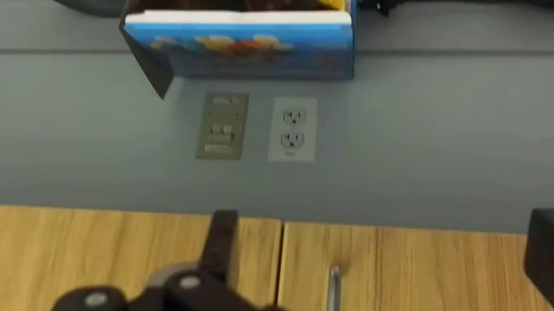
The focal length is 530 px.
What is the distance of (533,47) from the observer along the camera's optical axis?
0.801m

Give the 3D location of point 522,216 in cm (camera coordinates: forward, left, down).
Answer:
(71.3, -32.7, 8.2)

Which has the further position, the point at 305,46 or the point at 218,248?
the point at 305,46

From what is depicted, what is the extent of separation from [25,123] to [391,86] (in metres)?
0.597

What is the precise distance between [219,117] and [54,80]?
1.004 ft

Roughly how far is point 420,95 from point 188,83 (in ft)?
1.203

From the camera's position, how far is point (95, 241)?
0.384m

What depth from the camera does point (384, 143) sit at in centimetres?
78.3

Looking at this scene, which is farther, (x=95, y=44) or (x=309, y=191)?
(x=95, y=44)

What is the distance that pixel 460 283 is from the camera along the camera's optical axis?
0.339 metres

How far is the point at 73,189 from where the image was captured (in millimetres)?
825

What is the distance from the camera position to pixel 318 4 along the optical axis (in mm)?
640

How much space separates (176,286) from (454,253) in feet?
0.897

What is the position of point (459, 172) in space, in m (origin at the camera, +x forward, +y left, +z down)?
(0.749, -0.255, 0.025)

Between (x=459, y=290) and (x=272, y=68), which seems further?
(x=272, y=68)

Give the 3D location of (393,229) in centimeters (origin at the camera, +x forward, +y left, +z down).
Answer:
(35.8, -7.8, 4.9)

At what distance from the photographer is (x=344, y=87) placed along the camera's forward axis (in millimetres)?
829

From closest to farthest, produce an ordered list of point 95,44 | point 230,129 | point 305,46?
point 305,46
point 230,129
point 95,44

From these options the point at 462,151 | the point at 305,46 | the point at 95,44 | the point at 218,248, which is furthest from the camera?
the point at 95,44

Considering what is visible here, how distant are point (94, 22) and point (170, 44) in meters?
0.307

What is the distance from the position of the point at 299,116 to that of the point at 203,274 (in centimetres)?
70.9

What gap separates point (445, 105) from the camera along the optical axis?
0.793 metres

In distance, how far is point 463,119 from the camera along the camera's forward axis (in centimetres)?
78.0
